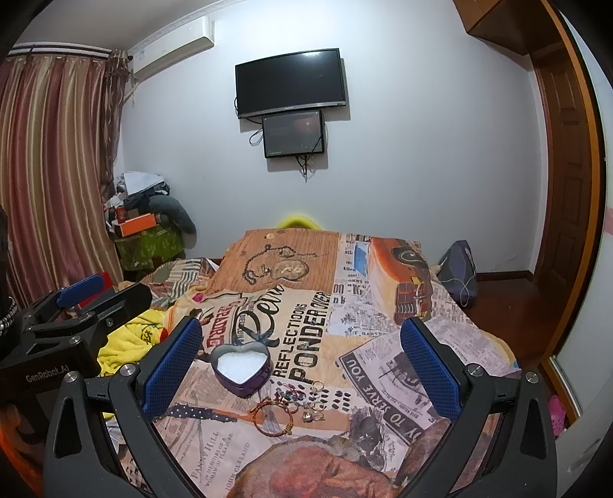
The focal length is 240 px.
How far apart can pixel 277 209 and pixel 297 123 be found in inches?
24.55

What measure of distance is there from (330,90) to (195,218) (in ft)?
4.632

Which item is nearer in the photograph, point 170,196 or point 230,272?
point 230,272

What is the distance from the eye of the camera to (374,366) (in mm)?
359

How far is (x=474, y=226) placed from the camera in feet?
4.597

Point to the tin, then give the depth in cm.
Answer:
(242, 366), 34.7 cm

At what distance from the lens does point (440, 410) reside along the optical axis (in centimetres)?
6.4

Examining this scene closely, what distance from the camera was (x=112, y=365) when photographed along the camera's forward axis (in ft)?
1.371

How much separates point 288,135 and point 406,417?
1523 millimetres

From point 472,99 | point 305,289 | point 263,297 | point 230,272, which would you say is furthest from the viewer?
point 472,99

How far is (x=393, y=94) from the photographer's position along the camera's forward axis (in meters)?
1.210

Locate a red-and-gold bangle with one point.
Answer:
(273,418)

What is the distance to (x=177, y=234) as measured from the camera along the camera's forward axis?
5.884 ft

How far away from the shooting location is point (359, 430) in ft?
0.836

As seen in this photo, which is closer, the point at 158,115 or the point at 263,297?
the point at 263,297

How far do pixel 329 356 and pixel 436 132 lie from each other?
1.574 m

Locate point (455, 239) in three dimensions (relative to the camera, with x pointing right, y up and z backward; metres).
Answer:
(1.156, 0.101, -1.473)

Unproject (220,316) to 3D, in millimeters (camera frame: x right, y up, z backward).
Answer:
(-180, -144, -509)

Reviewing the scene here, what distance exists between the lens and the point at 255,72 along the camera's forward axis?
4.107ft
